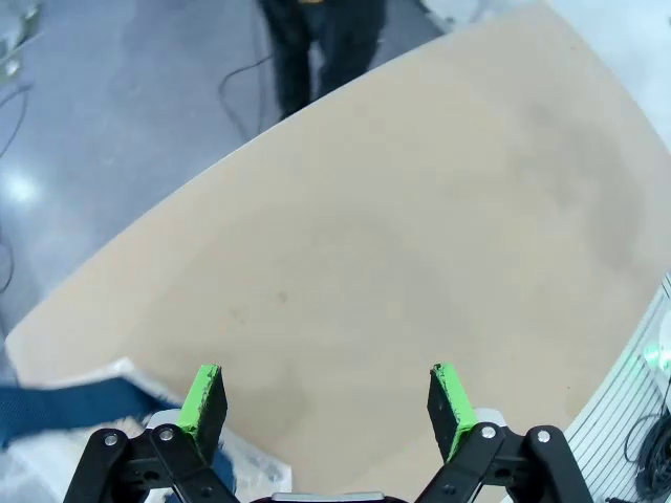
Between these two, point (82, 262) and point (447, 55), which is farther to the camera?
point (82, 262)

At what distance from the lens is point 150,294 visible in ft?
1.37

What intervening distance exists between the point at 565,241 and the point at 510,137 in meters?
0.18

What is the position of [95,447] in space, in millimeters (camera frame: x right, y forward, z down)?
(-65, 80, 52)

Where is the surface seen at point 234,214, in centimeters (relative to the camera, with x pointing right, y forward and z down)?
(-12.2, 44.8, -5.2)

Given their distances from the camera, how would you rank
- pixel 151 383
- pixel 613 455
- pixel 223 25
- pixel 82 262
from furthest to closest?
1. pixel 223 25
2. pixel 82 262
3. pixel 613 455
4. pixel 151 383

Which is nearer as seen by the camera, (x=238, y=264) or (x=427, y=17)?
(x=238, y=264)

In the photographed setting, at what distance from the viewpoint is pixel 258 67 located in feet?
4.43

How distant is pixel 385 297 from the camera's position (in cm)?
44.7

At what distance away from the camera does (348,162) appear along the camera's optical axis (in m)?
0.48

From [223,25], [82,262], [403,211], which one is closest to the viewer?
[403,211]

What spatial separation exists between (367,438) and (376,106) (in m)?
0.43

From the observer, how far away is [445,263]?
18.22 inches

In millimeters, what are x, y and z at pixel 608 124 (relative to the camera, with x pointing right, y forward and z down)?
(515, 552, -250)

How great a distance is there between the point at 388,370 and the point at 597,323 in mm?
338

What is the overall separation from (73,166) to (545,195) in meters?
1.51

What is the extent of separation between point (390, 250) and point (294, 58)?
0.91 meters

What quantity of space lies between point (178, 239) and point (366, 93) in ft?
1.05

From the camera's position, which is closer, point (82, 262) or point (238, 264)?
point (238, 264)

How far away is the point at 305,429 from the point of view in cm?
40.7

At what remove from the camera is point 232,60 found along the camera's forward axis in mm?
1343

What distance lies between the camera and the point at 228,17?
1385 mm

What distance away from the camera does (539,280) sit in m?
0.47
